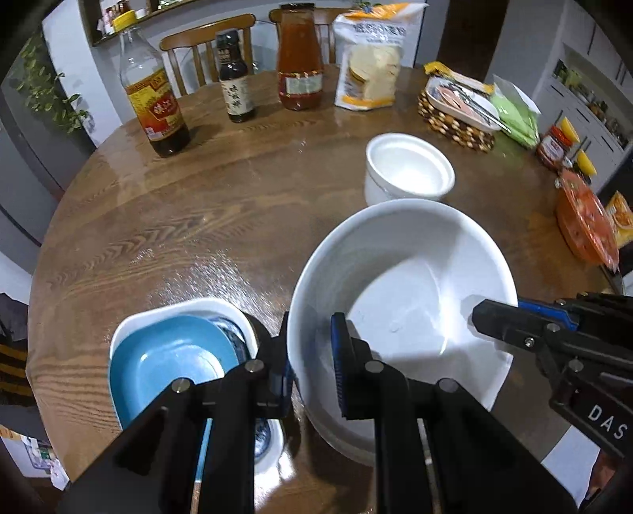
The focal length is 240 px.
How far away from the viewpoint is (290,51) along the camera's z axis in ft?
0.81

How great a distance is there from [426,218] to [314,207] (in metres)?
0.15

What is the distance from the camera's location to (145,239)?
23.3 centimetres

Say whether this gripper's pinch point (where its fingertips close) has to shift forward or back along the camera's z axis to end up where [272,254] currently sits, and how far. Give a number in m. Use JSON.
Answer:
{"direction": "forward", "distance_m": 0.094}

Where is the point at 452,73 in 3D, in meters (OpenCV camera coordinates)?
(0.351, -0.484, 0.419)

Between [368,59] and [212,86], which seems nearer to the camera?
[368,59]

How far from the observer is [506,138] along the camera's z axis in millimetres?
354

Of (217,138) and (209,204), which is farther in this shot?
(217,138)

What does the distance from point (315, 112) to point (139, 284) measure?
0.35 metres

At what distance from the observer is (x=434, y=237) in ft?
0.41

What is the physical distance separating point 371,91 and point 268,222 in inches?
10.71

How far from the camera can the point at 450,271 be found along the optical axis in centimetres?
13.2

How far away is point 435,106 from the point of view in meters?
0.31

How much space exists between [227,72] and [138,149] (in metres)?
0.22

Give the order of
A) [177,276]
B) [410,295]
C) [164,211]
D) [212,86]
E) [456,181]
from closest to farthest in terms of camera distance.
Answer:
[410,295]
[177,276]
[164,211]
[456,181]
[212,86]

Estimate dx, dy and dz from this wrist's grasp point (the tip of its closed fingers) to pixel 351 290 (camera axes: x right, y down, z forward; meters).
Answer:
(0.019, -0.017, 0.004)

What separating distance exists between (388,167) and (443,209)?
5.27 inches

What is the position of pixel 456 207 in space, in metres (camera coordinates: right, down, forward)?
(0.168, -0.062, 0.254)

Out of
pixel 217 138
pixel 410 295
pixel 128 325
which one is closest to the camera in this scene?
pixel 410 295

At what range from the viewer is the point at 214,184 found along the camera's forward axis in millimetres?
269

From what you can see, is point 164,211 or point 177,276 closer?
point 177,276

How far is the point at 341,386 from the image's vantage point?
7.6 centimetres

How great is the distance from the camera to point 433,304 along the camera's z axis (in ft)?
0.45

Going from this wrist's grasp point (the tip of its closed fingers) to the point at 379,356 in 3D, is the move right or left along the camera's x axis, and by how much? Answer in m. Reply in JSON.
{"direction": "right", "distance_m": 0.037}

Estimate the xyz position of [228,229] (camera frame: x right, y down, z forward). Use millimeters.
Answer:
(-92, -31, 238)

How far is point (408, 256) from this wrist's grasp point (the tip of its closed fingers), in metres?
0.07

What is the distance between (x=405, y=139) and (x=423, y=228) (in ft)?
0.48
